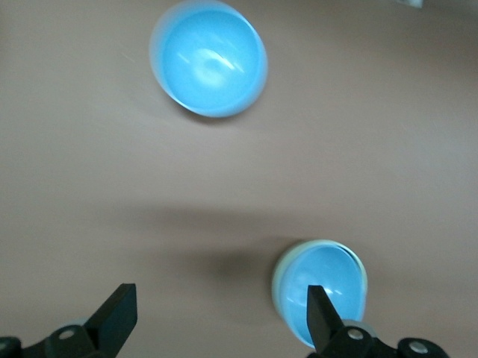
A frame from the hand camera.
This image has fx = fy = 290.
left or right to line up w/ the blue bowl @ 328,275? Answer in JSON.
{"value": "right"}
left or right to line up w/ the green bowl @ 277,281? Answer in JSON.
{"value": "right"}
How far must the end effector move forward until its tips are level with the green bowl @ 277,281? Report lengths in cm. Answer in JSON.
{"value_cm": 22.6}
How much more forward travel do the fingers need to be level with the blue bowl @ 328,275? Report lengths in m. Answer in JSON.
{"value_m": 0.277}
